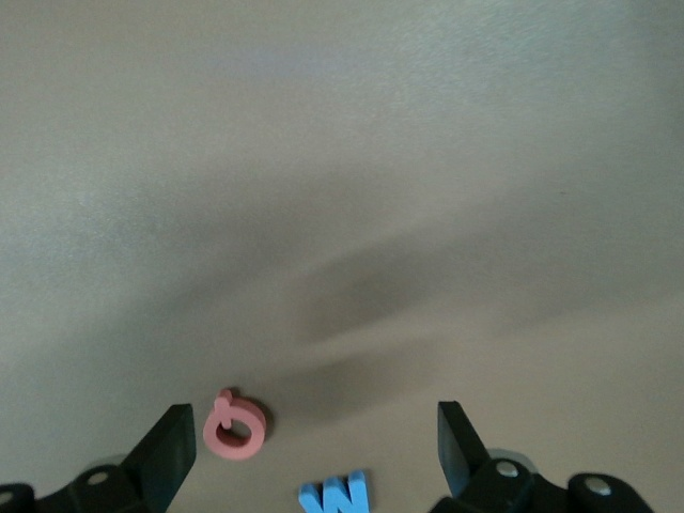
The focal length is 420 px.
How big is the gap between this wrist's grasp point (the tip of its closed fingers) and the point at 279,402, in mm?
65

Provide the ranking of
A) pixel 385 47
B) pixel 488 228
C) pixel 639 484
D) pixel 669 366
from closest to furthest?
pixel 385 47, pixel 488 228, pixel 669 366, pixel 639 484

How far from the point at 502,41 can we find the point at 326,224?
11.2 centimetres

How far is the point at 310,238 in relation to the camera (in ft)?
0.65

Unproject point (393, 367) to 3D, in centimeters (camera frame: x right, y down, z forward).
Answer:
(2.6, 5.7, 21.8)

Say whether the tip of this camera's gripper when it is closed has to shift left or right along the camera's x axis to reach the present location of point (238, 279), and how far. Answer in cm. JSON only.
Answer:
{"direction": "left", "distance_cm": 4.1}

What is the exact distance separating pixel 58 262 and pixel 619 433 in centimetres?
31.3

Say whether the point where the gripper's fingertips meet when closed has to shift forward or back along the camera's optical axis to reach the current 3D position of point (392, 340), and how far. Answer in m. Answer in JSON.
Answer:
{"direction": "forward", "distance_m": 0.050}

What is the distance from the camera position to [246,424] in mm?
226

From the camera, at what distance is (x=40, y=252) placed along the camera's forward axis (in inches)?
7.83

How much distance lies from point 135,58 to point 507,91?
0.537 feet

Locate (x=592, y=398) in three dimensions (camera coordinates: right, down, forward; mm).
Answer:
(137, 77, 225)

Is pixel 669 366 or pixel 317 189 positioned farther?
pixel 669 366

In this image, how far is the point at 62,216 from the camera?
0.638 ft

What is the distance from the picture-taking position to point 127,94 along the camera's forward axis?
0.18 metres

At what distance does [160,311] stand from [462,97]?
0.18 meters

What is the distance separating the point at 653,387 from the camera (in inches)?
8.83

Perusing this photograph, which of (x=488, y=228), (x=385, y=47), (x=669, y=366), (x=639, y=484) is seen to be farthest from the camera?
(x=639, y=484)

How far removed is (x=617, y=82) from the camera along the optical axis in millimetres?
183

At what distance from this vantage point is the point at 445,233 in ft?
0.65

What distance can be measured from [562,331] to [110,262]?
0.759 ft

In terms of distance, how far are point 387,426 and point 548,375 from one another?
9.1cm

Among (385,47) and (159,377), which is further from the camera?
(159,377)

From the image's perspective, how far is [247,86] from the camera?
18.1cm

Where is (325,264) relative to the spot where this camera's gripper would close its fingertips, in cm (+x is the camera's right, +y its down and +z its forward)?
(0.2, -5.7, 3.9)

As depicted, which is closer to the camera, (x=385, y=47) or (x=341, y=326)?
(x=385, y=47)

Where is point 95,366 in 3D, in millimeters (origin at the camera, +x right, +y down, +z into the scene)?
(-130, 57, 215)
